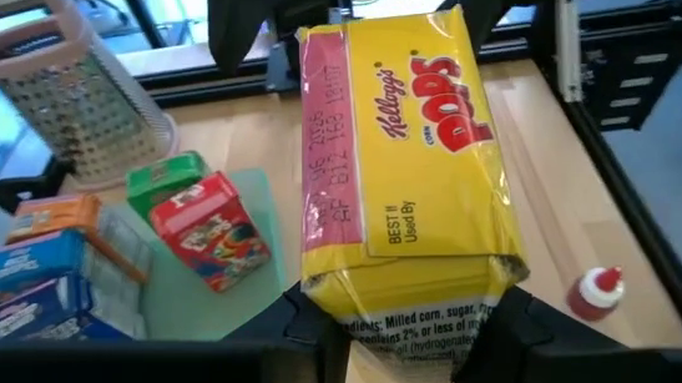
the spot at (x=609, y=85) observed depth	65.0 cm
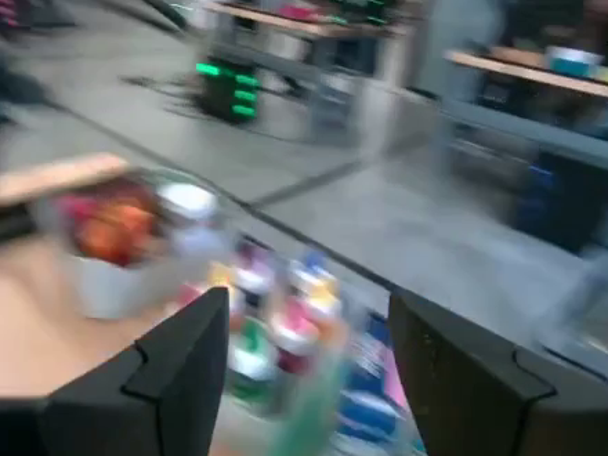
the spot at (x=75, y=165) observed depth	72.5 cm
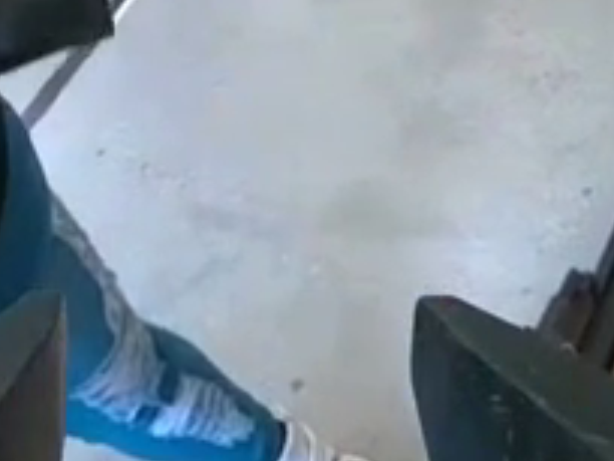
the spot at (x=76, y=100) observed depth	228.6 cm
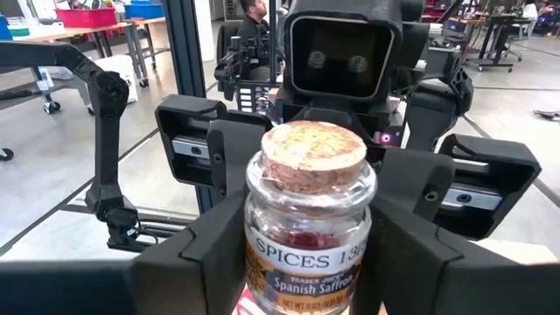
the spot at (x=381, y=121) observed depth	14.5 cm
